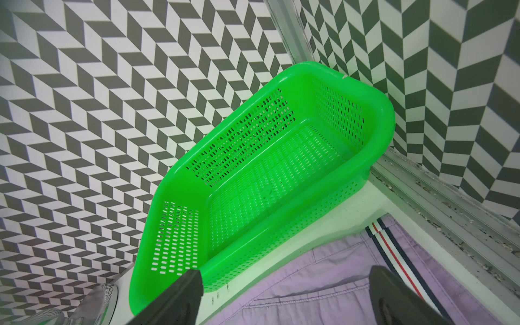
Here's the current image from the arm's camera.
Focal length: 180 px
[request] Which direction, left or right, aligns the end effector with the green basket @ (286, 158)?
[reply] right
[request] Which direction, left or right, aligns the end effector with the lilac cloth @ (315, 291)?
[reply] right
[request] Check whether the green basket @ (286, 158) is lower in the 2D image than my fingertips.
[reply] no
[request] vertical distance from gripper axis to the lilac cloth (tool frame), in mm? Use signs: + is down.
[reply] 125
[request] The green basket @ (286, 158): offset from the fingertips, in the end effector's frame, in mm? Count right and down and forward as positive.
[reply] 33, 55, 258
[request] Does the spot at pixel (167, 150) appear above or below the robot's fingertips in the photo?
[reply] above
